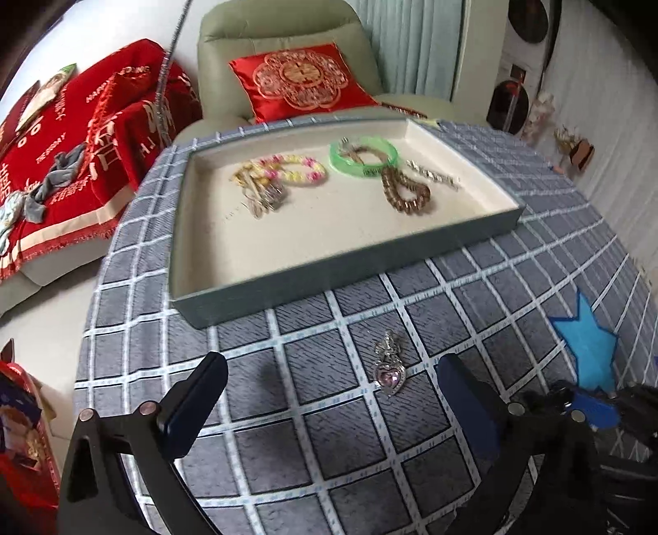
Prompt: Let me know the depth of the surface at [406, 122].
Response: about 29.1 cm

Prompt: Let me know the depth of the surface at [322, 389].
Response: about 12.6 cm

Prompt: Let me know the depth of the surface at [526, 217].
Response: about 22.4 cm

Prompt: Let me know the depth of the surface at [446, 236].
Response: about 16.2 cm

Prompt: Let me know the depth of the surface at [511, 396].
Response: about 11.7 cm

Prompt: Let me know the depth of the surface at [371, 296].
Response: about 16.1 cm

